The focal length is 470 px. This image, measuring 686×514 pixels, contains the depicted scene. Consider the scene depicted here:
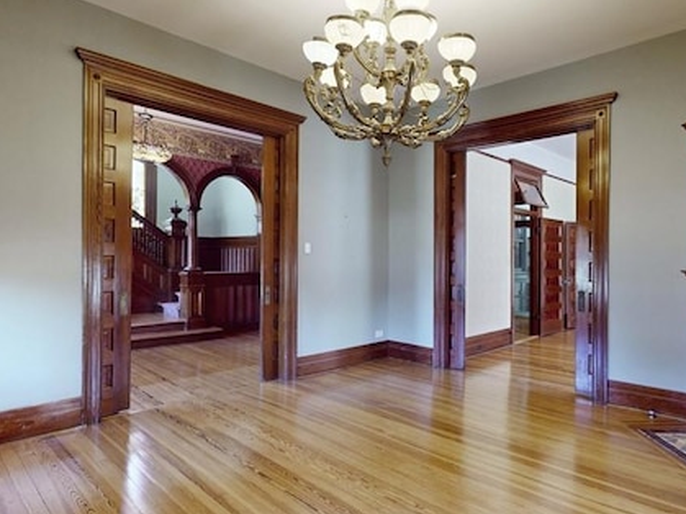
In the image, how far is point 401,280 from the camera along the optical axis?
18.7 ft

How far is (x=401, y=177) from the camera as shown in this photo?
566 centimetres

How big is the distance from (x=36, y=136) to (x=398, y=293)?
12.6 ft

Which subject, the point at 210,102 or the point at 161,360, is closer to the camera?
the point at 210,102

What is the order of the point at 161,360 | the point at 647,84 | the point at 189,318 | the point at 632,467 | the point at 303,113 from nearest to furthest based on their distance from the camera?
1. the point at 632,467
2. the point at 647,84
3. the point at 303,113
4. the point at 161,360
5. the point at 189,318

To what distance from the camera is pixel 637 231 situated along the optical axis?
12.3 ft

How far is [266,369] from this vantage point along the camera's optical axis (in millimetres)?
4855

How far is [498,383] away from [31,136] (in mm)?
4368

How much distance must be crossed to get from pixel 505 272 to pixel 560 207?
9.00 feet

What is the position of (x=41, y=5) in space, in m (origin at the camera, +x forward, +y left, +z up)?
(3.40, 2.06, 1.74)

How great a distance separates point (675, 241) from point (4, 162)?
4898mm

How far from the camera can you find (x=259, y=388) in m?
4.57

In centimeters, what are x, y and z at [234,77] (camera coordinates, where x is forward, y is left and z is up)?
(446, 99, 168)

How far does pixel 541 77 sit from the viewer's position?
4375 millimetres

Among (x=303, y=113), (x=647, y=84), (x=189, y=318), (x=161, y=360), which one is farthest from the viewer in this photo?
(x=189, y=318)

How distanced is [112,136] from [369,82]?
2186mm

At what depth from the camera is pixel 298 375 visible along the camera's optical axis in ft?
16.2

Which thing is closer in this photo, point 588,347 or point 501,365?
point 588,347

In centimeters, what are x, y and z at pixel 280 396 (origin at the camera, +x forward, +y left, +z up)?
(429, 53, -123)

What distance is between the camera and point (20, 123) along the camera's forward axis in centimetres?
335

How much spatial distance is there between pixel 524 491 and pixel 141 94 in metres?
3.88

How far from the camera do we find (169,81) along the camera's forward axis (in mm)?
3996

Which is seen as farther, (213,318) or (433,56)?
(213,318)
